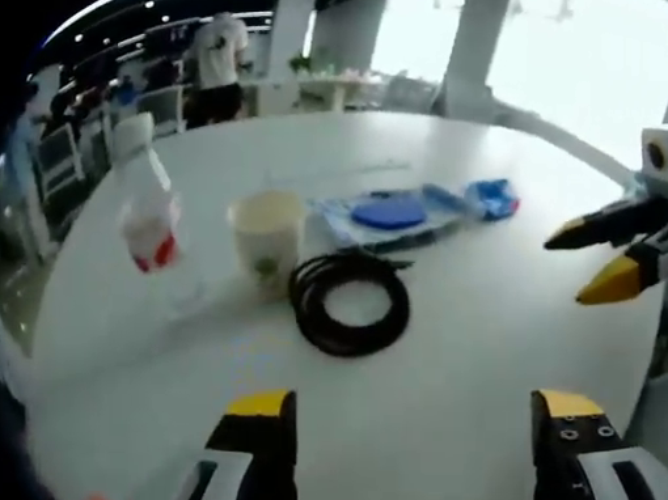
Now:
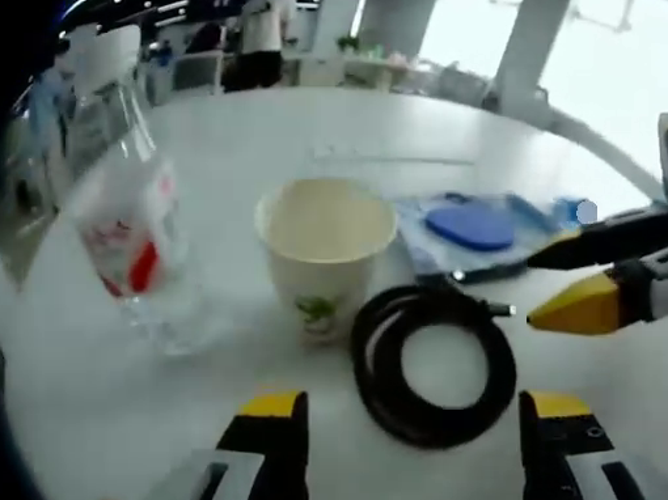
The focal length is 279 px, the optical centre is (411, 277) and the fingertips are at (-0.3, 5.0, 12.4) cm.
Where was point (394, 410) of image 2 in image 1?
[321, 331]
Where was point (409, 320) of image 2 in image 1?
[331, 277]
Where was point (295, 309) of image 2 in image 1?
[254, 272]
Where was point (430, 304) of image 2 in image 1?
[347, 266]
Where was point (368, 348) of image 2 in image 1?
[304, 299]
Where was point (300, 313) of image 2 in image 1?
[257, 274]
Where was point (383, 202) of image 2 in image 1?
[311, 203]
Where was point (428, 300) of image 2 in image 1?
[346, 263]
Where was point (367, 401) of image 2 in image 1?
[304, 331]
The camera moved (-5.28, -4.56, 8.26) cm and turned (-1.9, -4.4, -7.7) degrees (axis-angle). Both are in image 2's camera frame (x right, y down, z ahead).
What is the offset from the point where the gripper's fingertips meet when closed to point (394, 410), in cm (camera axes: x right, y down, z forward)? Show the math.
Same point in image 1: (321, 331)
Lens distortion: too large to triangulate
Depth by eye ≈ 13.7 cm
Right of the camera ≈ -0.9 cm
Down from the camera ≈ 7.1 cm
Offset = (right, down, depth) - fingertips = (-0.9, 7.1, 13.7) - (-0.3, 5.0, 12.4) = (-0.6, 2.1, 1.3) cm
Between the fingers? no
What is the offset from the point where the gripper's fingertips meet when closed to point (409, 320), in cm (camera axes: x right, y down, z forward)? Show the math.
Same point in image 1: (331, 277)
Lens distortion: small
With the camera's turn undone = (331, 277) rotated by (1.9, 4.4, 7.7) degrees = (355, 259)
Shift in y = 259 - 320 = -61 px
Pixels from centre = 259 - 277 = -18 px
Depth = (focal length × move down - pixels from centre × move ahead) / shift = (279 × (-4.56) - (-18) × 8.26) / (-61) = (-1272.24 - (-148.68)) / (-61) = -1123.56 / (-61) = 18.4 cm
Right of the camera = (x - centre x) × depth / focal length = (409 - 411) × 18.4 / 279 = -0.1 cm
Down from the camera = (y - centre y) × depth / focal length = (320 - 277) × 18.4 / 279 = 2.8 cm
Offset = (right, down, depth) - fingertips = (-0.1, 2.8, 18.4) - (-0.3, 5.0, 12.4) = (0.2, -2.2, 6.0) cm
Between the fingers? no
